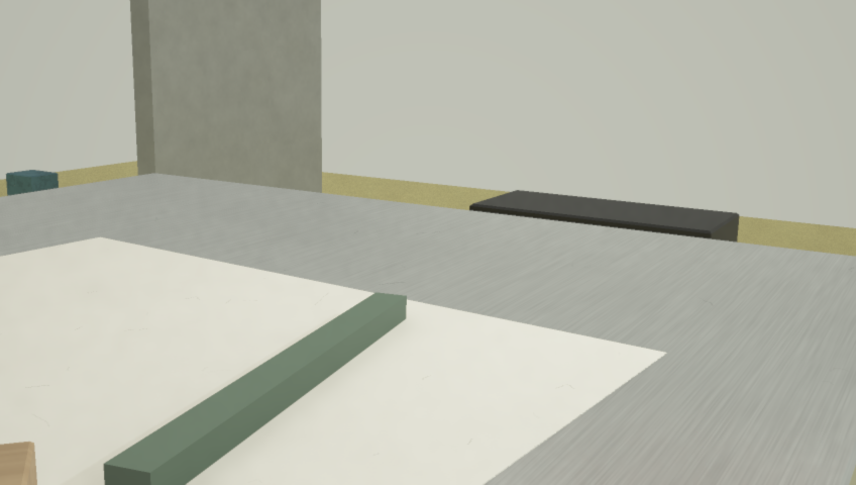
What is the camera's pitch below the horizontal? 12 degrees
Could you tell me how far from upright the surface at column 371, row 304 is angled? 90 degrees
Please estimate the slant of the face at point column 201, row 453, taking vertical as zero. 0 degrees
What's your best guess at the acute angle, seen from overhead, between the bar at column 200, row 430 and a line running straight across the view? 70 degrees
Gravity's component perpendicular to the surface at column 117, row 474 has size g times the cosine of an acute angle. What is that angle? 90 degrees
